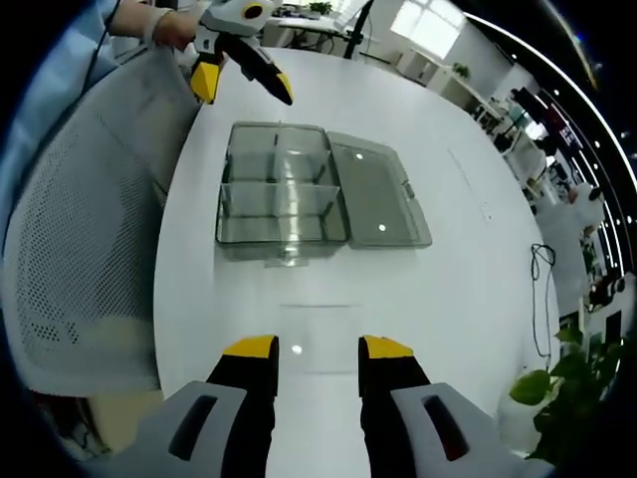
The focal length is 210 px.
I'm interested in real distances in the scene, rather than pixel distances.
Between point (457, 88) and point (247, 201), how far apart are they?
4.120m

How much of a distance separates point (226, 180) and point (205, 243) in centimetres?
6.7

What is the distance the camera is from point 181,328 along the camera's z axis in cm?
15.5

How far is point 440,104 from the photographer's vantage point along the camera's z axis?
0.642 m

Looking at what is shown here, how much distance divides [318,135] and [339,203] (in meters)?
0.109

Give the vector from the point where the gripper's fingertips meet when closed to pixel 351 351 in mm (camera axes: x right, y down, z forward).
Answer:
(28, 46, 63)

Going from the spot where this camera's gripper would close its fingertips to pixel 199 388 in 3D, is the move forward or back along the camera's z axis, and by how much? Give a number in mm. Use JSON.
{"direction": "back", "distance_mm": 74}

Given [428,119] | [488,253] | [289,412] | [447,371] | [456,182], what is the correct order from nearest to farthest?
[289,412], [447,371], [488,253], [456,182], [428,119]

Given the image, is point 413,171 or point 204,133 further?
point 413,171

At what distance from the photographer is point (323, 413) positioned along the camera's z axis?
0.154 meters

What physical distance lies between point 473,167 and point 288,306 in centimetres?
59.2

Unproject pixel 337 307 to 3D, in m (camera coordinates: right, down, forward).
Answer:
(0.019, 0.064, 0.204)

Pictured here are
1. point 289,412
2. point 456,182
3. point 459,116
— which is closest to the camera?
point 289,412

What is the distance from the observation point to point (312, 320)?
19.3cm

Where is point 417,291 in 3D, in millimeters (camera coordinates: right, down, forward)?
(122, 60, 236)

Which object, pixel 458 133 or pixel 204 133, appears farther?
pixel 458 133

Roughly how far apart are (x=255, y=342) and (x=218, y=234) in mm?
97

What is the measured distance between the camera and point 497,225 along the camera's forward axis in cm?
36.7

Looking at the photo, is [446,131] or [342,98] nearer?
[342,98]

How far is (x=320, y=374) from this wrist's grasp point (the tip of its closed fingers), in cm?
7.9

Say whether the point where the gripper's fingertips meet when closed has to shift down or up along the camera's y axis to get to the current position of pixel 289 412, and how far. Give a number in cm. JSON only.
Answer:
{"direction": "down", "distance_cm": 9.7}

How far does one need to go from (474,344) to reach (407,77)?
4.966 metres

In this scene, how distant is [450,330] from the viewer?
226 millimetres

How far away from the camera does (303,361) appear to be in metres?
0.174

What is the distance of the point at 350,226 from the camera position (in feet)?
0.630

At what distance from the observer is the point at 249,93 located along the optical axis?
1.058ft

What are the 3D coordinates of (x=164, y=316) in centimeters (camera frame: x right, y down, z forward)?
(-14.9, 7.0, 15.3)
